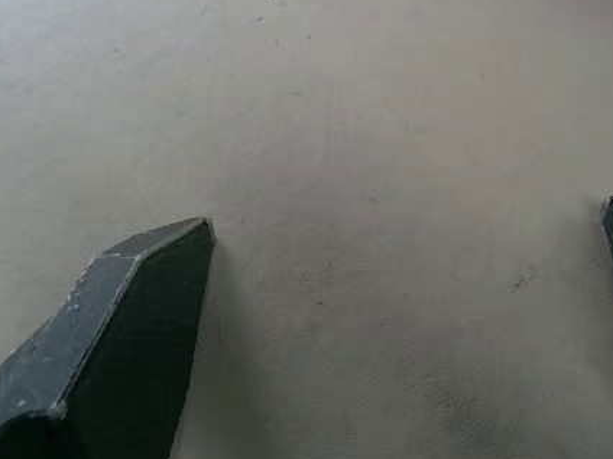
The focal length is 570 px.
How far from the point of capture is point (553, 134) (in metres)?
0.110

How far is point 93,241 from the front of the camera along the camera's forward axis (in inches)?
4.18

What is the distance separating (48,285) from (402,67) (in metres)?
0.082

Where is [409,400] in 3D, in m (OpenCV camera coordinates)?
(0.017, 0.028, 0.092)

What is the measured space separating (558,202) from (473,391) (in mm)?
39

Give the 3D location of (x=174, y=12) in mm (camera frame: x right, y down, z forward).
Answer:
(-32, -52, 137)

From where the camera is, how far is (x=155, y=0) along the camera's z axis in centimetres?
14.0

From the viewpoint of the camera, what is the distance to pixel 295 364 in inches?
3.82

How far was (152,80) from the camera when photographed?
0.423ft

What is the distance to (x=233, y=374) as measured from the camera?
3.85 inches

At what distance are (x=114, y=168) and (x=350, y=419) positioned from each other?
6.8 centimetres

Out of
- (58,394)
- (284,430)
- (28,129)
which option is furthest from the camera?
(28,129)

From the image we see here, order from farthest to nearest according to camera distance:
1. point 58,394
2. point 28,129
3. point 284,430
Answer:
point 28,129, point 284,430, point 58,394

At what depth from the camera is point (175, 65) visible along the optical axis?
0.130 metres

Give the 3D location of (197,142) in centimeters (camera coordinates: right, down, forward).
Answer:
(-2.2, -1.8, 12.0)

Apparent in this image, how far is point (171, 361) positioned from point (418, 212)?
0.051 metres

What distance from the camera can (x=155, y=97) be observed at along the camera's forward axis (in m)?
0.127

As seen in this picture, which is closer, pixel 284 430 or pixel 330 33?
pixel 284 430

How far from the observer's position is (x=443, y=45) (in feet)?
0.403

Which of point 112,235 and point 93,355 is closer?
point 93,355

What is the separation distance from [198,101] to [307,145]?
0.089 ft

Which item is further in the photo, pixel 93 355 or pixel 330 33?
pixel 330 33
